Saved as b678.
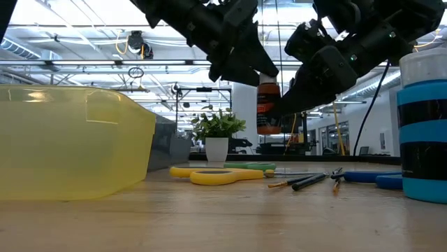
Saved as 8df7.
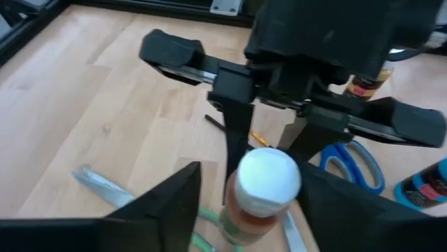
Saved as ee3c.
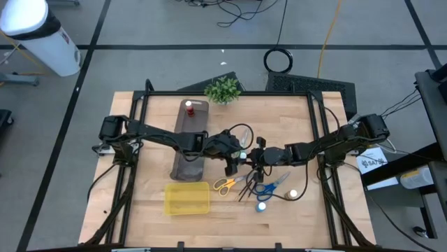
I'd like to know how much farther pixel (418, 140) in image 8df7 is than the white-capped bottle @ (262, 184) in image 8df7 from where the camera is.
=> 29 millimeters
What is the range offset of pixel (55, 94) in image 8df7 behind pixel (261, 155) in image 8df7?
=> 210 millimeters
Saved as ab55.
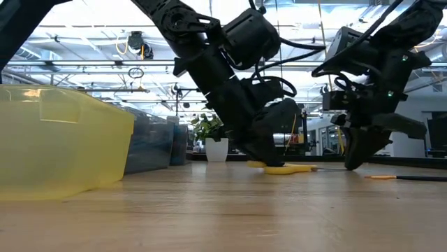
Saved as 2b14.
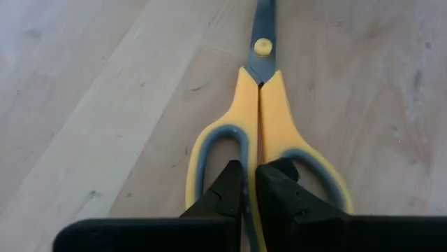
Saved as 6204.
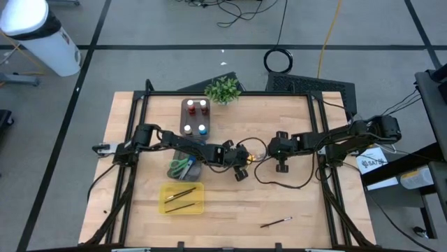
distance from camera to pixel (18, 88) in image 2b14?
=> 96 millimeters
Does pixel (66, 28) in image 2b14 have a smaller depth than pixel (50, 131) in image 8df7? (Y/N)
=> Y
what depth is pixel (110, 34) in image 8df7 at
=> 394 millimeters
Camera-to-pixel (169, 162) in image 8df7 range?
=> 263 millimeters
